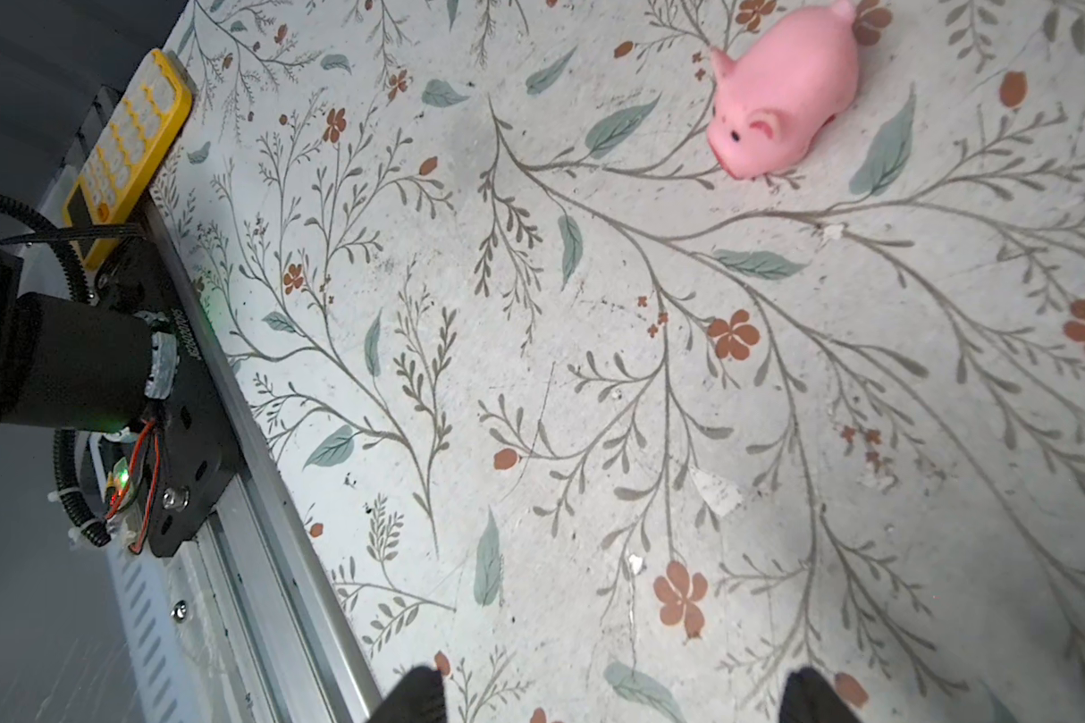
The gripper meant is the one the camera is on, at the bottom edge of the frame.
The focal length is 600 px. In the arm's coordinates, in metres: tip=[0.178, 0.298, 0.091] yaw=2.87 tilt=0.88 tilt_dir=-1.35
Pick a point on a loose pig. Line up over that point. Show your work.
Loose pig: at (783, 96)
Spot straight below the gripper: (755, 632)
Error right in the image: about 0.026 m
Error up in the image: about 0.132 m
Image right, in the arm's axes = (cos(yaw), sin(yaw)) = (cos(2.87), sin(2.87)) = (-0.963, 0.268)
Image up, in the arm's axes = (-sin(yaw), cos(yaw)) = (-0.268, -0.963)
Move = error right * image right + error up * image up = 0.026 * (-0.963, 0.268) + 0.132 * (-0.268, -0.963) = (-0.060, -0.120) m
Target = tip + move = (0.178, 0.298) + (-0.060, -0.120) = (0.118, 0.178) m
Length of the move = sqrt((-0.060)^2 + (-0.120)^2) = 0.134 m
Lined up before the move (within 0.02 m)? 0.134 >= 0.02, so no
